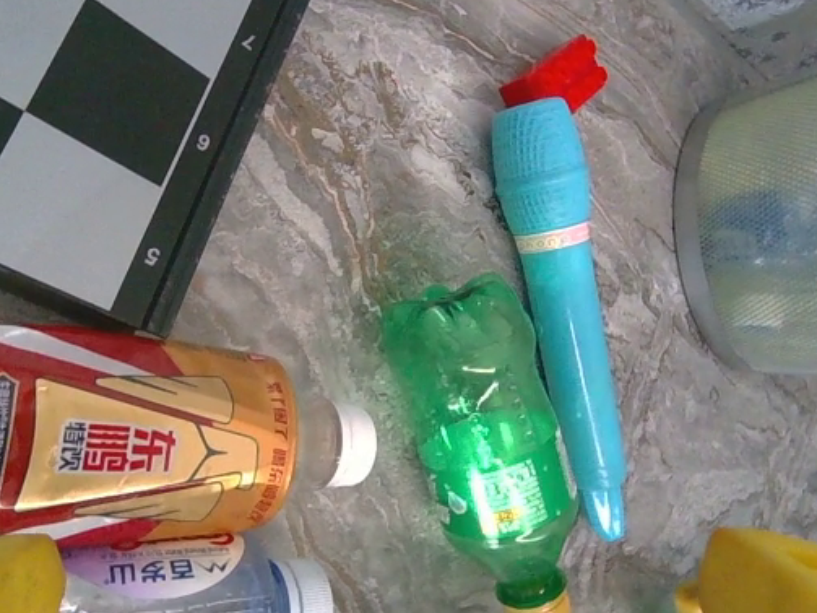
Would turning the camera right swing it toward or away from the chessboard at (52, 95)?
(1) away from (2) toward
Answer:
(1)
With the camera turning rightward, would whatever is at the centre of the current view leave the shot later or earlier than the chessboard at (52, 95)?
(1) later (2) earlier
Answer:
(1)
